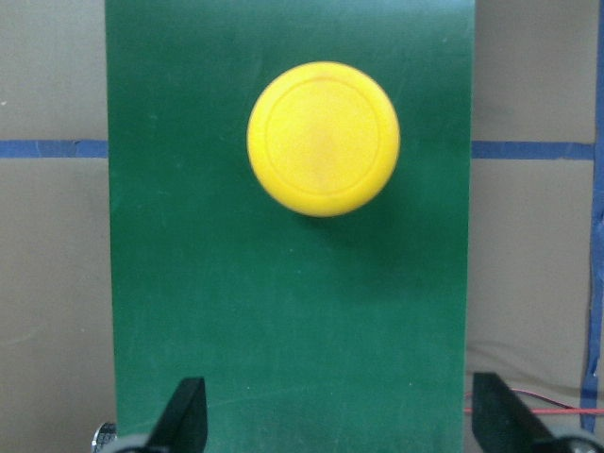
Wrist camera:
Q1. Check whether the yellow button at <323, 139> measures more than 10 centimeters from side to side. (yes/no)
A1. no

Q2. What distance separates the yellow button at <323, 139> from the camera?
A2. About 14 centimeters.

